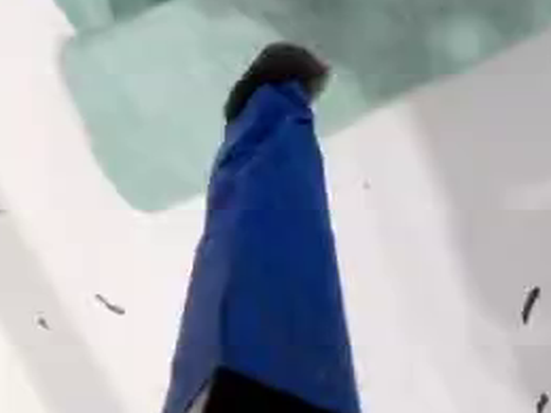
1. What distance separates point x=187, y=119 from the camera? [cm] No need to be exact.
28 cm.
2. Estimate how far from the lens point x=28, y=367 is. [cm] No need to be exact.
36 cm.
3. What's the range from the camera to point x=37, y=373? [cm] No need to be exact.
36 cm.
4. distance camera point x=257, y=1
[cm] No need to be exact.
25 cm.
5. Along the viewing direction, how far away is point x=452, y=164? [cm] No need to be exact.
26 cm.
